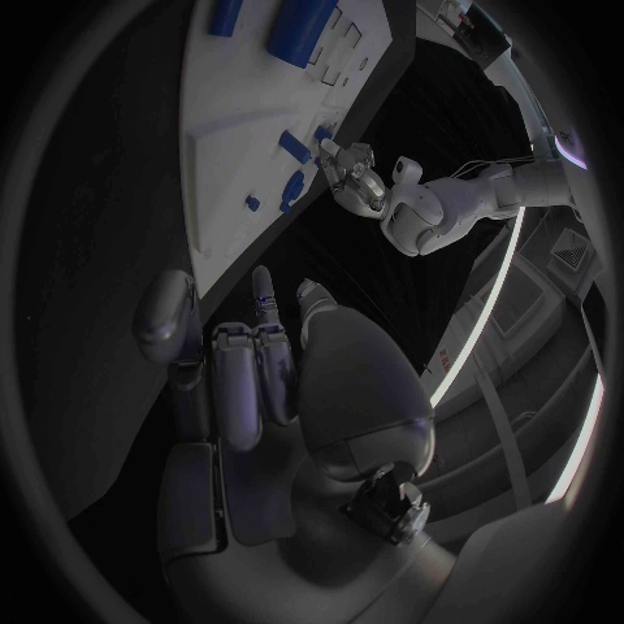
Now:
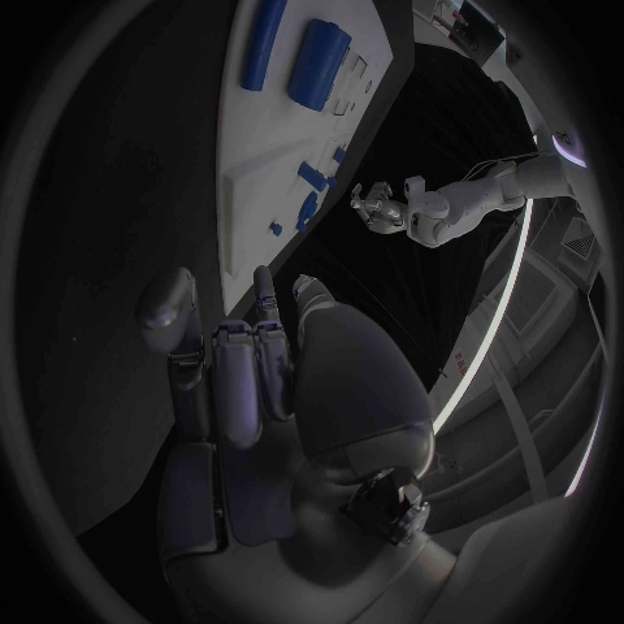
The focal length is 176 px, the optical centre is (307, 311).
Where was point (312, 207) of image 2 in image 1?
[298, 187]
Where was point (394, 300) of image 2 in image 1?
[381, 293]
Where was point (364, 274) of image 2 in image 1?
[351, 265]
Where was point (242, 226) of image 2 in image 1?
[209, 195]
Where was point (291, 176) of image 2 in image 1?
[271, 145]
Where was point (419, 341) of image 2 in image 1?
[404, 335]
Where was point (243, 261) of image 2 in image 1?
[215, 238]
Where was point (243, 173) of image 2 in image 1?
[209, 132]
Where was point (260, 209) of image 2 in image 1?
[232, 178]
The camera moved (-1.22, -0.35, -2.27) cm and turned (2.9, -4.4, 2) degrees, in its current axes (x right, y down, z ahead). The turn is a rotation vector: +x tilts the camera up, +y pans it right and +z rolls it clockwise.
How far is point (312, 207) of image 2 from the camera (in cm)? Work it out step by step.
Same point in image 1: (298, 187)
Lens distortion: too large to triangulate
Depth by eye ≈ 34.6 cm
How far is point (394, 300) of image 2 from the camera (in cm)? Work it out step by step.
Same point in image 1: (381, 293)
Lens distortion: too large to triangulate
Depth by eye ≈ 94.4 cm
